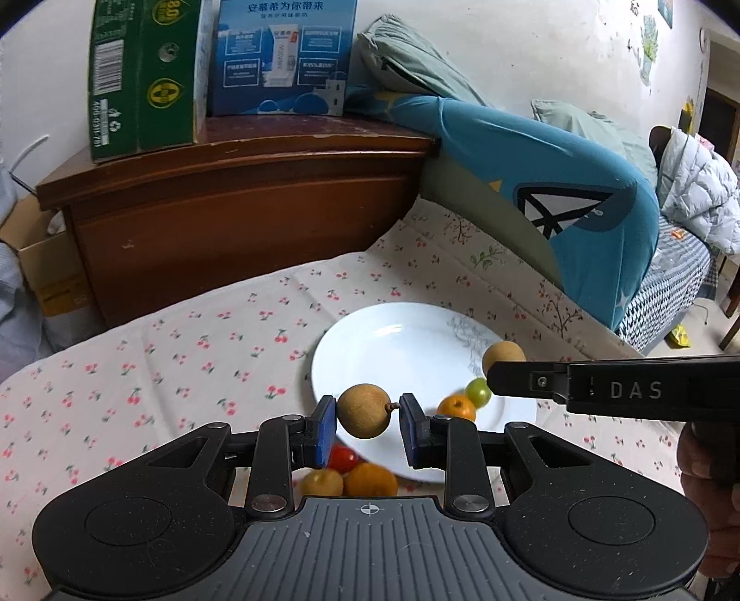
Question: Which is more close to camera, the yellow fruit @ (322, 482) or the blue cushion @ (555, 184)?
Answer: The yellow fruit.

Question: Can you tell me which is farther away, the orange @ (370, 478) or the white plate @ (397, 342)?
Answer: The white plate.

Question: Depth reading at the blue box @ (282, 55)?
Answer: About 17.0 inches.

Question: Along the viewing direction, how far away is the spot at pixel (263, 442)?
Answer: About 3.4 inches.

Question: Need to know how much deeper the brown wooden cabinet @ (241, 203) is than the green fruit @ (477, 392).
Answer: About 3.1 inches.

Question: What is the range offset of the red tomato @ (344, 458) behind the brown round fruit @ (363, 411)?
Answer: About 3.1 inches.

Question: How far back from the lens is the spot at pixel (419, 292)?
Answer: About 16.6 inches.

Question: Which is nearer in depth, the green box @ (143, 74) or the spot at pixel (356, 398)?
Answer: The spot at pixel (356, 398).

